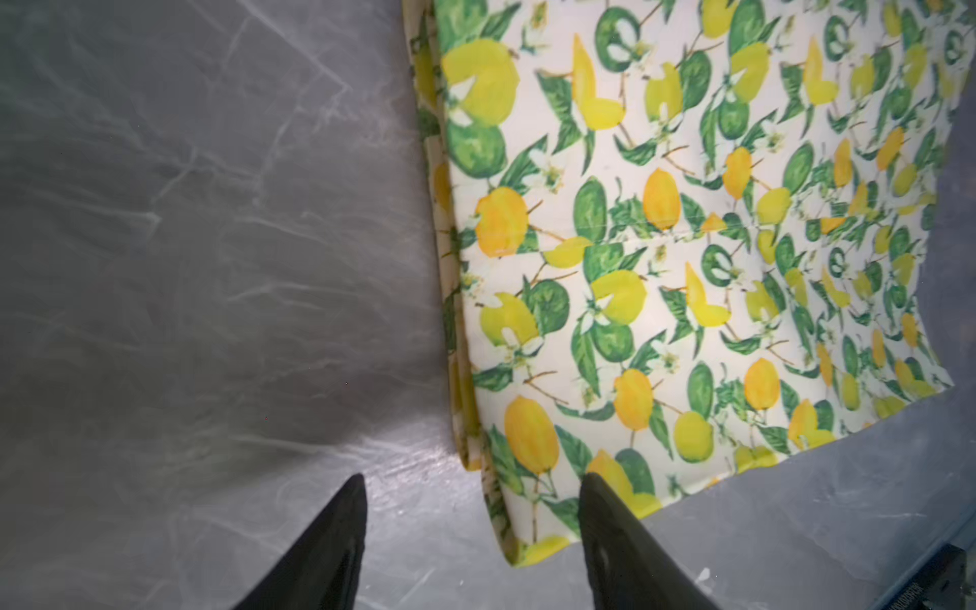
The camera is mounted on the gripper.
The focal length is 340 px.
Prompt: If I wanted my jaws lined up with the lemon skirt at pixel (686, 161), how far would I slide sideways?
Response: Right by 3.7 in

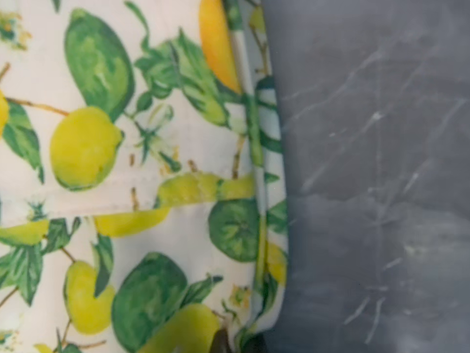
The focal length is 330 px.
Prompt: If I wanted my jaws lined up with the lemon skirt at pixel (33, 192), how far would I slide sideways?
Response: Left by 2.4 in

